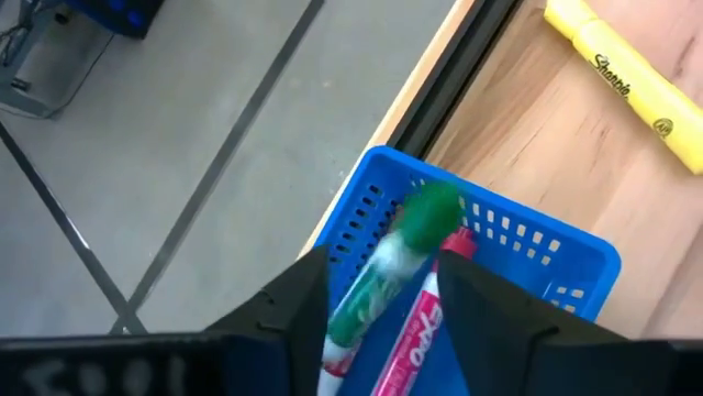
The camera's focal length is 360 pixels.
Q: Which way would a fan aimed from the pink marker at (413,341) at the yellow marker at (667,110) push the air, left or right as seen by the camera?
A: Right.
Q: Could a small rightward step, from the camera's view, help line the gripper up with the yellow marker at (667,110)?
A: Yes.
